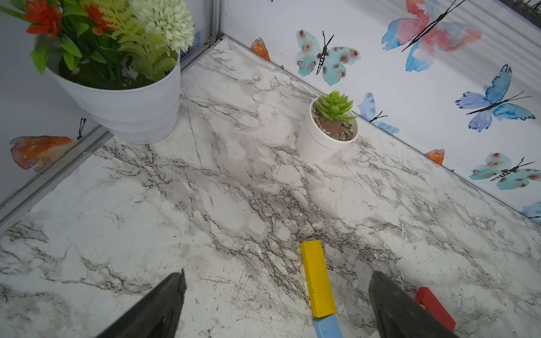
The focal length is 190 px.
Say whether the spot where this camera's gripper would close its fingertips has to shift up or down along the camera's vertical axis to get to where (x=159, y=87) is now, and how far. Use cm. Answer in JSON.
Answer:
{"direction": "up", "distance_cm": 14.0}

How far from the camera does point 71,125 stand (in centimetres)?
28.8

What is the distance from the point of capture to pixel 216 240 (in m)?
0.27

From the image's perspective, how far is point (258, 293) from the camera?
25.4 cm

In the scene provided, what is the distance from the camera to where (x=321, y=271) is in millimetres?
275

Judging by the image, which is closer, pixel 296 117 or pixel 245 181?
pixel 245 181

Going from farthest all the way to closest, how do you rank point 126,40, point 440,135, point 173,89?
point 440,135
point 173,89
point 126,40

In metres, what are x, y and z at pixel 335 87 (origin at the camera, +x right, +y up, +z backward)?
(0.161, 0.205, -0.490)

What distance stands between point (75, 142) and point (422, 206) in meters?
0.67

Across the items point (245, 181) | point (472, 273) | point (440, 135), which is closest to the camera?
point (245, 181)

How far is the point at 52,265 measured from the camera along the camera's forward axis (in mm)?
208

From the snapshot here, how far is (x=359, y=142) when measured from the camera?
0.44m

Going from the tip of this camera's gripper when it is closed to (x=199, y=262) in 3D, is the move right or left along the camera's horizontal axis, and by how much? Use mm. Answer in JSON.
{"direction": "left", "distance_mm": 97}

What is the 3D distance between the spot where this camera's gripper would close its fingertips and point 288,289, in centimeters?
20.2

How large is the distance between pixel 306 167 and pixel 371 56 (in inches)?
11.02

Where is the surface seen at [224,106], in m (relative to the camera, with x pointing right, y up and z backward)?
(-0.094, 0.119, -0.367)

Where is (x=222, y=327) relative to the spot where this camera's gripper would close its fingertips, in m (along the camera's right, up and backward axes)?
(-0.061, -0.125, -0.133)

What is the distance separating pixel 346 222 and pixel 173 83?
0.33 m

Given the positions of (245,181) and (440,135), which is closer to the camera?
(245,181)

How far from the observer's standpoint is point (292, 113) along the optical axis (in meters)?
0.41

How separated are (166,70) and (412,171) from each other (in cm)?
52.9

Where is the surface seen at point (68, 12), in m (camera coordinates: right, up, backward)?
(-0.164, 0.120, -0.152)

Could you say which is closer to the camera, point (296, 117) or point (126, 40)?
point (126, 40)

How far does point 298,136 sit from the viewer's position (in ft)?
1.17

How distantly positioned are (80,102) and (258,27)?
1.299 feet

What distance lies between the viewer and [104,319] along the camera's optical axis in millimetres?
202

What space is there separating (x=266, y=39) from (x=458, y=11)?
36.6 cm
